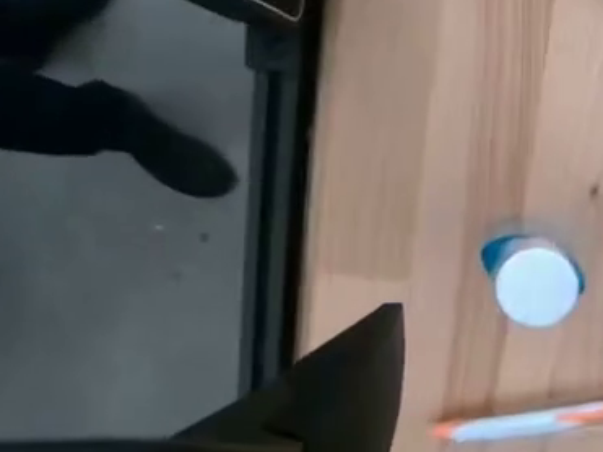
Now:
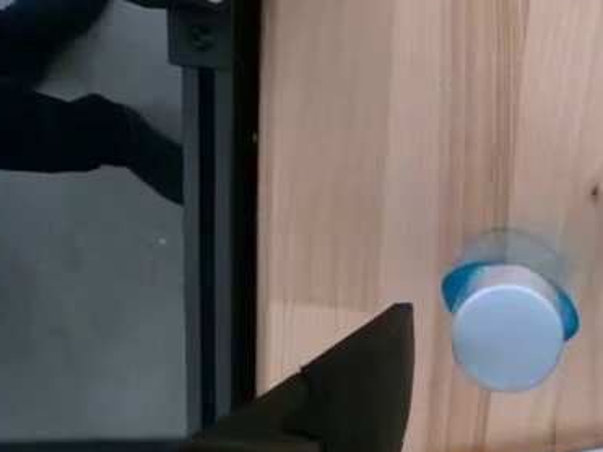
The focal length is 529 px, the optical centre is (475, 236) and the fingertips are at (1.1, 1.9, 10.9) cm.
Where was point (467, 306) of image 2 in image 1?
[505, 267]
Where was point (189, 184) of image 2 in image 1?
[250, 171]
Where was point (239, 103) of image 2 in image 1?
[300, 103]
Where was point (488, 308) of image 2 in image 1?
[523, 267]
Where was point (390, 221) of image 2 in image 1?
[424, 209]
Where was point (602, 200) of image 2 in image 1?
[600, 198]
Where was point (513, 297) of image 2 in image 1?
[542, 259]
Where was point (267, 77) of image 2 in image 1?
[324, 81]
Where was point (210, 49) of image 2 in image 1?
[282, 57]
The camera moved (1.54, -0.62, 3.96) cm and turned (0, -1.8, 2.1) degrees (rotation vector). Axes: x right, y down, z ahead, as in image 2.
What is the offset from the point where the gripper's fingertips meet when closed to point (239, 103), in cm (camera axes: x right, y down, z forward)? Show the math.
Match in image 1: (300, 103)
Lens distortion: small
With the camera's turn undone = (300, 103) rotated by (0, 1.8, -2.1) degrees = (314, 110)
Shift in x = 314 - 239 = 75 px
Pixels from centre = 314 - 475 = -161 px
Depth = (focal length × move right - pixels from centre × move ahead) / shift = (529 × 1.54 - (-161) × 3.96) / 75 = (814.66 - (-637.56)) / 75 = 1452.22 / 75 = 19.4 cm
Right of the camera = (x - centre x) × depth / focal length = (239 - 475) × 19.4 / 529 = -8.7 cm
Down from the camera = (y - centre y) × depth / focal length = (103 - 236) × 19.4 / 529 = -4.9 cm
Offset = (right, down, depth) - fingertips = (-8.7, -4.9, 19.4) - (1.1, 1.9, 10.9) = (-9.8, -6.8, 8.5) cm
If I closed now, would that point be between the fingertips? no
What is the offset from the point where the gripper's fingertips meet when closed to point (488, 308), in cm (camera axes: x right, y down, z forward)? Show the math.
Match in image 1: (523, 267)
Lens distortion: small
With the camera's turn undone = (523, 267) rotated by (0, 1.8, -2.1) degrees = (541, 265)
Shift in x = 541 - 488 = 53 px
Pixels from centre = 541 - 475 = 66 px
Depth = (focal length × move right - pixels from centre × move ahead) / shift = (529 × 1.54 - 66 × 3.96) / 53 = (814.66 - 261.36) / 53 = 553.3 / 53 = 10.4 cm
Right of the camera = (x - centre x) × depth / focal length = (488 - 475) × 10.4 / 529 = 0.3 cm
Down from the camera = (y - centre y) × depth / focal length = (308 - 236) × 10.4 / 529 = 1.4 cm
Offset = (right, down, depth) - fingertips = (0.3, 1.4, 10.4) - (1.1, 1.9, 10.9) = (-0.8, -0.5, -0.5) cm
If I closed now, would that point be between the fingertips? yes
